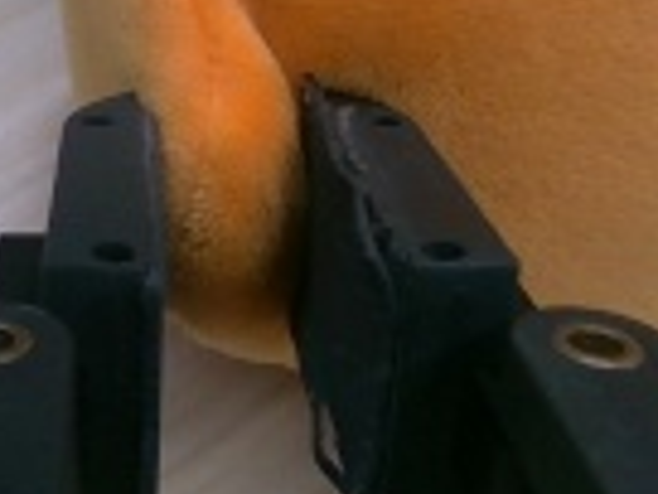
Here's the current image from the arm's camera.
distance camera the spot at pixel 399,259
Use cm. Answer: 8 centimetres.
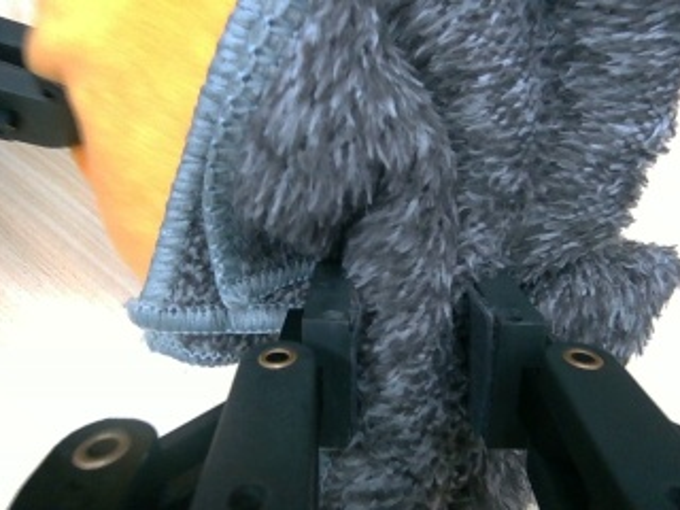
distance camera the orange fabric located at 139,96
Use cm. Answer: 13 centimetres.
